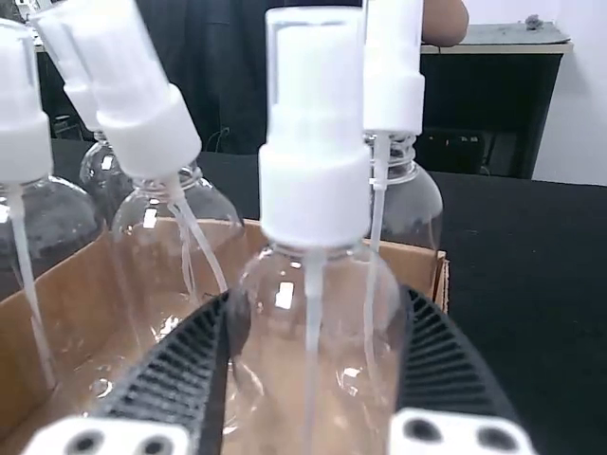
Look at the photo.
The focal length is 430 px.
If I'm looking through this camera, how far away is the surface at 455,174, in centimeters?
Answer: Somewhere near 34.1 centimeters.
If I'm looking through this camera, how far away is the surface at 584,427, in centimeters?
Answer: Somewhere near 16.4 centimeters.
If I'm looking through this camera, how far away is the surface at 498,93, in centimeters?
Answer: Somewhere near 134.5 centimeters.
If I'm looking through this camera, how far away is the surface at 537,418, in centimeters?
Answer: Somewhere near 16.7 centimeters.
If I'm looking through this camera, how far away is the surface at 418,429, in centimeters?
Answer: Somewhere near 7.7 centimeters.
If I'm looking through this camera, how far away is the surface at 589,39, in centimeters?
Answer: Somewhere near 121.3 centimeters.
